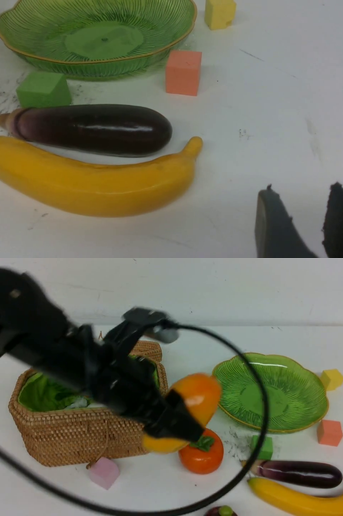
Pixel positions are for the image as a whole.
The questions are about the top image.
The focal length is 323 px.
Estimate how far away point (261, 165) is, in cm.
28.8
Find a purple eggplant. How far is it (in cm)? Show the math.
Pixel: (94, 129)
Edges: (83, 151), (86, 105)
Apparent span = √((86 - 83)² + (151 - 105)²) = 46 px
True span ≈ 4.1 cm
Distance = focal length · true span / apparent span = 323 · 4.1 / 46 = 28.8 cm
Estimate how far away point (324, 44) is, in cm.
44.0
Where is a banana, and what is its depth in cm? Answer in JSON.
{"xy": [83, 179], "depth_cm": 23.4}
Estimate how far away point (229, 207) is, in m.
0.256
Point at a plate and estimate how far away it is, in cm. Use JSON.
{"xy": [102, 39], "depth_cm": 44.7}
